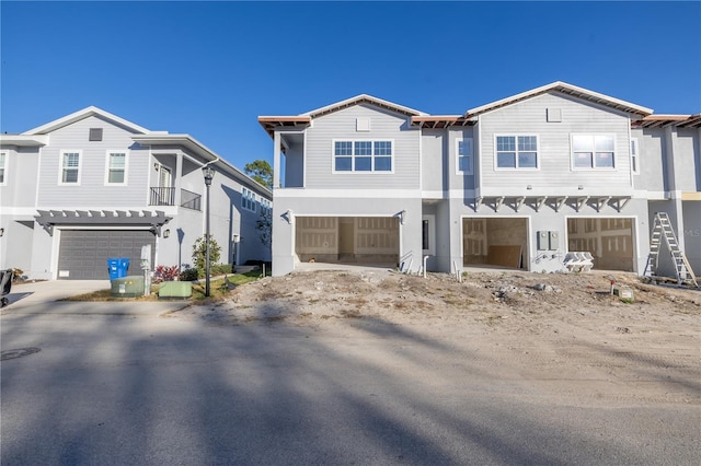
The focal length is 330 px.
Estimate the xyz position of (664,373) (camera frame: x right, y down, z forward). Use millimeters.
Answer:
(4427, 1985, 4637)

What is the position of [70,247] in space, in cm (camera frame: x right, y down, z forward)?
(-1333, 70, 1566)

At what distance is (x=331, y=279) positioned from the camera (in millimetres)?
12492

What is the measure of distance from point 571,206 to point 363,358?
13.7 meters

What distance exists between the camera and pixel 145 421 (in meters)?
3.34

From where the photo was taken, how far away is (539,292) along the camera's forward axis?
34.1 ft

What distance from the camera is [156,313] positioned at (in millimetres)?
8742

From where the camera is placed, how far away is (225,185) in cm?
2022

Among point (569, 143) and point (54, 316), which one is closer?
point (54, 316)

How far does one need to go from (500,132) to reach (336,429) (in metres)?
14.6

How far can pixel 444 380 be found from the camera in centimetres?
445

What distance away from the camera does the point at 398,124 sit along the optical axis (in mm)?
15086

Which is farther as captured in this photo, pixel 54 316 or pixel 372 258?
pixel 372 258

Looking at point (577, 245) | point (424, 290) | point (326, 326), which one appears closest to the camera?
point (326, 326)

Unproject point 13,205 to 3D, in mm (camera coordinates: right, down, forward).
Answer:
(-16002, -1327, 15617)

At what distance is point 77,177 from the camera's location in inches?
618

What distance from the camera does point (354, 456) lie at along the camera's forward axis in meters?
2.79

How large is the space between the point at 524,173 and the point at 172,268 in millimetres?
16340

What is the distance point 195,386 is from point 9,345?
15.3 feet

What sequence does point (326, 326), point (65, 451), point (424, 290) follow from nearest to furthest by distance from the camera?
1. point (65, 451)
2. point (326, 326)
3. point (424, 290)

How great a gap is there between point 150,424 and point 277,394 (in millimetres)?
1322

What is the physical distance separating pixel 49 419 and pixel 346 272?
1057cm
